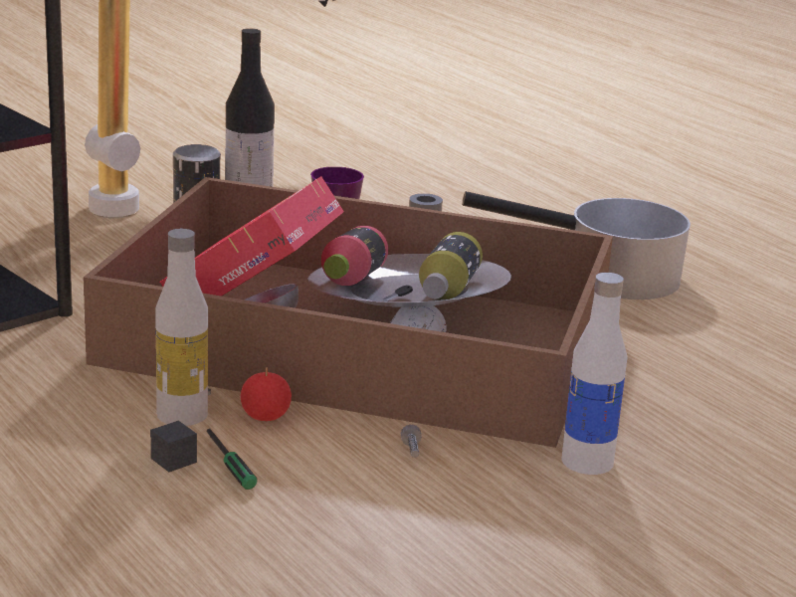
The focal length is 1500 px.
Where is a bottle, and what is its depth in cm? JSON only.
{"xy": [250, 119], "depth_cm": 228.6}
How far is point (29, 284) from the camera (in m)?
2.074
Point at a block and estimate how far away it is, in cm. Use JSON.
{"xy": [173, 446], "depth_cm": 165.1}
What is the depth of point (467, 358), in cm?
174.3
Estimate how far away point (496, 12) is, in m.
3.789
